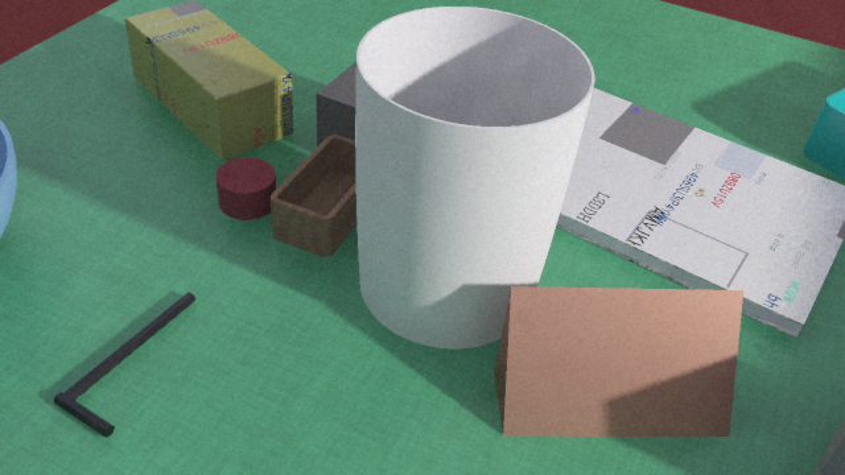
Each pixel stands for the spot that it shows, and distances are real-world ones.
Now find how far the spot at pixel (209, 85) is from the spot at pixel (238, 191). 71 mm
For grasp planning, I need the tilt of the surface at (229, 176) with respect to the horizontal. 0 deg
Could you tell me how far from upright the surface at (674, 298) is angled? 32 deg
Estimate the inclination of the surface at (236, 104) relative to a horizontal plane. 90 deg
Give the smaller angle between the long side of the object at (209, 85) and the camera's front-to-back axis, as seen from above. 44 deg
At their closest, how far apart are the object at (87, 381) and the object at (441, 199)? 78 mm
